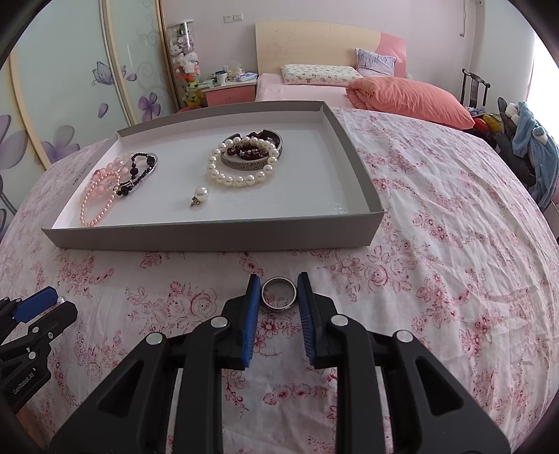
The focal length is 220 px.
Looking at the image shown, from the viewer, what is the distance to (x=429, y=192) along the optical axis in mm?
179

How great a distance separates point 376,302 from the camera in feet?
0.384

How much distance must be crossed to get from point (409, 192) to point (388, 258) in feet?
0.282

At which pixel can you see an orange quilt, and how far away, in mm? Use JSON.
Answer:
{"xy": [409, 96], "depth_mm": 784}

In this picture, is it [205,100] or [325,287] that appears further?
[205,100]

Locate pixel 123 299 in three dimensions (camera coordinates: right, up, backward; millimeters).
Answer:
(-113, -53, -120)

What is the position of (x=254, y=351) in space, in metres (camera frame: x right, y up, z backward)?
(-0.013, -0.068, -0.103)

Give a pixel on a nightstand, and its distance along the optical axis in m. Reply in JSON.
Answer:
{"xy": [229, 90], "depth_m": 1.530}

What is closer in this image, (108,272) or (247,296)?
(247,296)

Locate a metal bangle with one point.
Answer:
[245,160]

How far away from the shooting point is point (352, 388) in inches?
1.78

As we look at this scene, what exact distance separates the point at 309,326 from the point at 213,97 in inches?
77.67

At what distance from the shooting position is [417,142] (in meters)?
0.249

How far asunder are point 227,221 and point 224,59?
2.195 meters

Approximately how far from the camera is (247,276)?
13.3 centimetres

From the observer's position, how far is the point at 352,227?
0.403 ft

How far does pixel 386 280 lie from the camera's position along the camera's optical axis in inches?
4.94

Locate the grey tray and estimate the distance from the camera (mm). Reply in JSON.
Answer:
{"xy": [217, 236], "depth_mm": 127}

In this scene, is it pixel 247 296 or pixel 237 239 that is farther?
pixel 237 239

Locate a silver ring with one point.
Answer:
[278, 294]

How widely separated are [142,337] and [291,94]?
58.23 inches

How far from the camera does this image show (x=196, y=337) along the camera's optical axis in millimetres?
66
